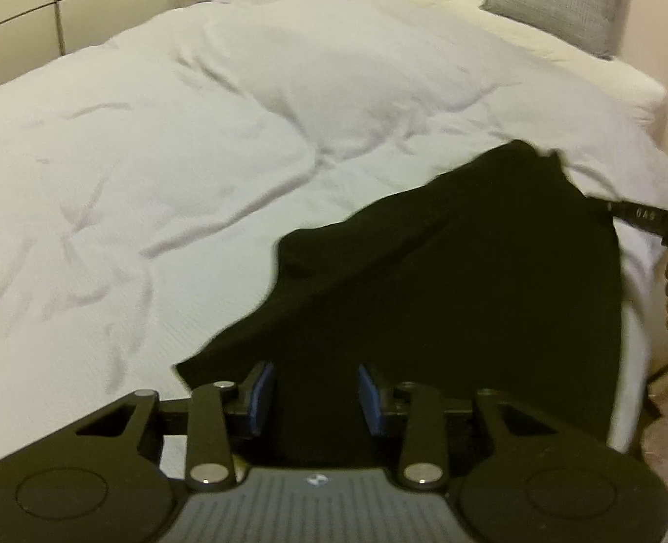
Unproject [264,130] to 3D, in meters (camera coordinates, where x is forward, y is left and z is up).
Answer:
(0.385, 0.076, 0.158)

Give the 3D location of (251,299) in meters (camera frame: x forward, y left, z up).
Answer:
(0.234, 0.053, -0.018)

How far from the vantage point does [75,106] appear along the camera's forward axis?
0.40m

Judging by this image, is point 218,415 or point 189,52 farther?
point 189,52

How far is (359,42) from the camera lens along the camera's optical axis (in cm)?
49.0

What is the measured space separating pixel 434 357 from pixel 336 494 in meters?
0.13

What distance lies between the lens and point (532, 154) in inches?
12.41

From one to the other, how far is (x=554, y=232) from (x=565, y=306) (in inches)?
2.81

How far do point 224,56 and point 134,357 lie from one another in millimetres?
506

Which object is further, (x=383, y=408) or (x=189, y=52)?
(x=189, y=52)

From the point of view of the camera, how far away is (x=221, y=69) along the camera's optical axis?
18.86 inches

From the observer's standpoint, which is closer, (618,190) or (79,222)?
(79,222)

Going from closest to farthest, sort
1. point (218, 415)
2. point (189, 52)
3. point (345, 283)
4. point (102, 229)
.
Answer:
point (218, 415) < point (345, 283) < point (102, 229) < point (189, 52)

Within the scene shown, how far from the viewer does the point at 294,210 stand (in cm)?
29.7

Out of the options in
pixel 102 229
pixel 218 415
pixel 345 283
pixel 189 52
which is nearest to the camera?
pixel 218 415

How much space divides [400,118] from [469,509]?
0.46 metres

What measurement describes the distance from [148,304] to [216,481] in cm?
19.9

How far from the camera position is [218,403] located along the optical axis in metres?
0.09

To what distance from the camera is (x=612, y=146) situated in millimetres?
468

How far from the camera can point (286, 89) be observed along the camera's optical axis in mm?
438

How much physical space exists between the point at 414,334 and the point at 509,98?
23.58 inches

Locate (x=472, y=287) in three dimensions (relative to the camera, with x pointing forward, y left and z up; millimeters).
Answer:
(206, -82, -9)

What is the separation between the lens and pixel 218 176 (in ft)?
1.07
